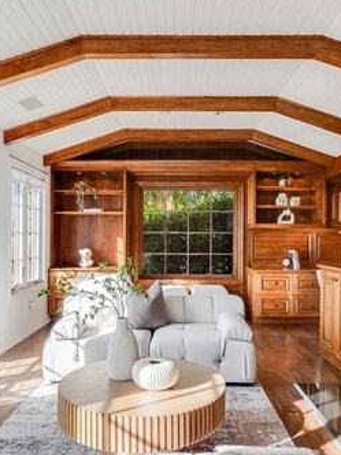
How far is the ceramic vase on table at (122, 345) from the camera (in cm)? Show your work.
Endpoints: (125, 317), (116, 381)
Physical size ≈ 39.6 cm
Size in the image = √((125 - 116)² + (381 - 317)²) = 65 px
Focal length ≈ 410 px
Depth = focal length · physical size / size in the image = 410 · 39.6 / 65 = 249.8 cm
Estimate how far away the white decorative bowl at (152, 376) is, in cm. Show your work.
Endpoints: (131, 374), (179, 374)
Physical size ≈ 27.3 cm
Size in the image = 179 - 131 = 48 px
Depth = focal length · physical size / size in the image = 410 · 27.3 / 48 = 233.2 cm
